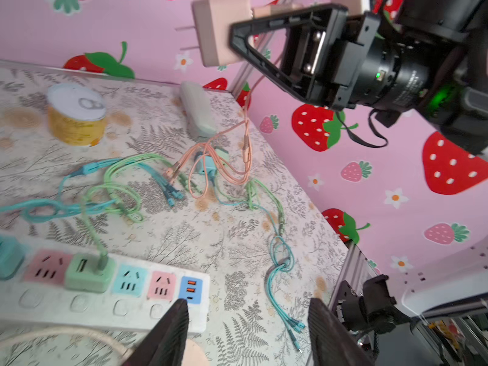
**Question:** Would a gripper moving from the blue USB block at 191,290 to the green adapter at 91,274 need to go leftward in the frame?
**Answer:** yes

**Question:** Seen from the camera, would moving rightward make the gripper's sideways miss of the blue USB block at 191,290 worse?
**Answer:** yes

**Question:** After a vertical flip (top swapped with bottom), which half of the image would the green adapter at 91,274 be in, right or left?
**Answer:** left

